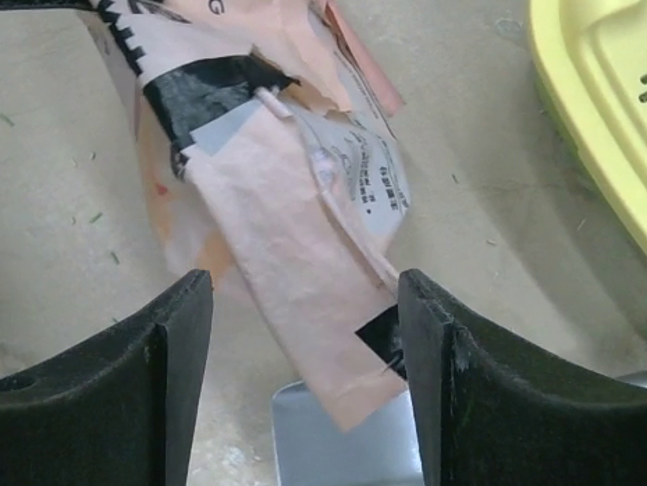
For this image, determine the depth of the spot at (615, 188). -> I'd say 233 mm.
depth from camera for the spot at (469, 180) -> I'd estimate 316 mm.
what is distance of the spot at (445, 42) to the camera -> That's 321 mm.
